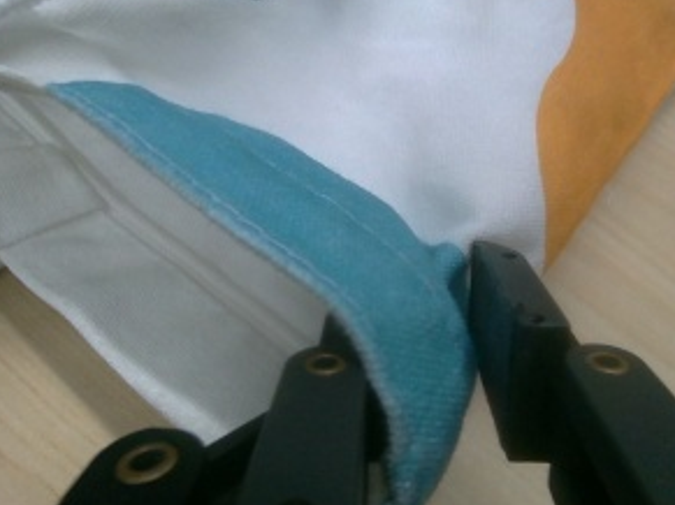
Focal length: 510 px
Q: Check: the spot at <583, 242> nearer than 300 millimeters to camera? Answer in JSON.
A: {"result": true}
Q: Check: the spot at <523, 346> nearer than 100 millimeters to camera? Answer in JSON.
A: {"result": true}
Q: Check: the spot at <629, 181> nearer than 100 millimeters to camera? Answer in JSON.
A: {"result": false}
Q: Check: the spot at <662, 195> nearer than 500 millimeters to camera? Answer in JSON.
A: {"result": true}
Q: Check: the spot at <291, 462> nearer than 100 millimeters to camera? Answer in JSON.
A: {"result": true}
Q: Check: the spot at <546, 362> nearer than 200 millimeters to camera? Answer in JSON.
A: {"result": true}
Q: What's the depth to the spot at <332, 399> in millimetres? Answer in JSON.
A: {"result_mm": 66}
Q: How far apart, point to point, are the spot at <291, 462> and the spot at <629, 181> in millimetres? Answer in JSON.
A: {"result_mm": 204}
